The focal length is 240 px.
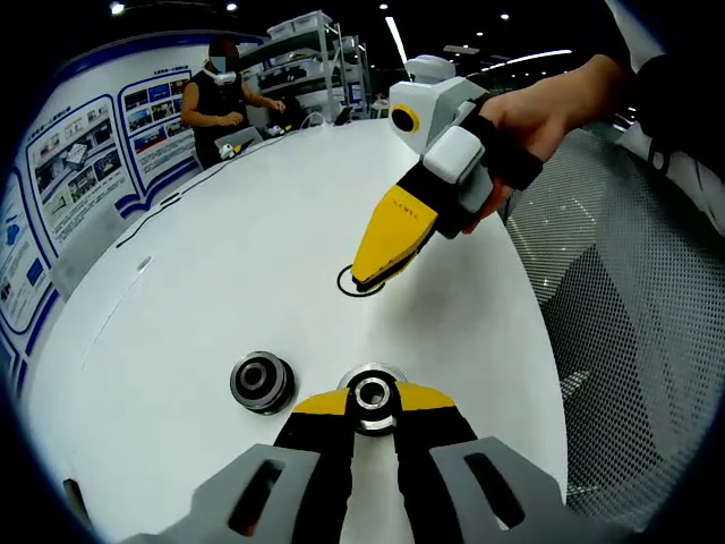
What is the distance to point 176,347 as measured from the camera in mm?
174

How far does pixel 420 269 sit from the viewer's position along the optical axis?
22.0 cm

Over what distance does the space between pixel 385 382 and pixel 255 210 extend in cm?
36.9

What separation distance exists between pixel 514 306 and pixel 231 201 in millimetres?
537

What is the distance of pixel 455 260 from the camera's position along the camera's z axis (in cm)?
22.3

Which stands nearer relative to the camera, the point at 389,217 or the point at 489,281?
the point at 389,217

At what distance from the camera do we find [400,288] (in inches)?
8.05

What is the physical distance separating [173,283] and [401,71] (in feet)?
21.162

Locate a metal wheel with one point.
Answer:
(374, 392)

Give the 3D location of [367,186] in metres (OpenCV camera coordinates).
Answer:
(-0.003, -0.153, 0.381)

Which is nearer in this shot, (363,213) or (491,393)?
(491,393)

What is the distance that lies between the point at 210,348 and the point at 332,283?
0.424 feet

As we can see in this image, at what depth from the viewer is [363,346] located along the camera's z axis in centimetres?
16.7

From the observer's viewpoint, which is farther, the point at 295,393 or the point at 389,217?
the point at 295,393

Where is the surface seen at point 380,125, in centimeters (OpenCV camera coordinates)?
(5.2, -74.8, 100.5)

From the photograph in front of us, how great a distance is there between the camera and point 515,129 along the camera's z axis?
127 mm

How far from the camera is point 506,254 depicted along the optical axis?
0.728ft

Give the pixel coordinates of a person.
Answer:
[216,95]

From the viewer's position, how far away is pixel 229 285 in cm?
23.4
